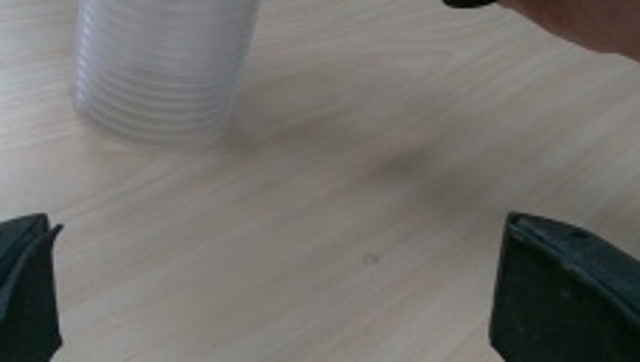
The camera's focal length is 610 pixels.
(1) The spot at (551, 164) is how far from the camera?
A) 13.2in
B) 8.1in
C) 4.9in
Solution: A) 13.2in
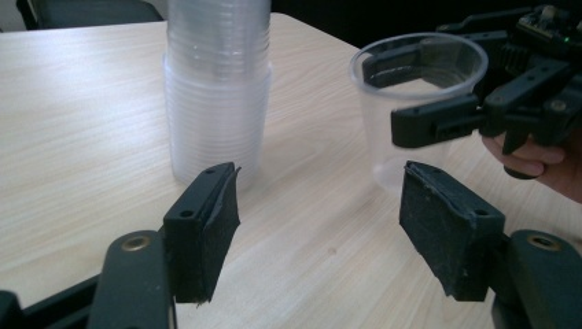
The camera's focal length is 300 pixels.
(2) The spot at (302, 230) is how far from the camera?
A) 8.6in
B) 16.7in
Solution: A) 8.6in
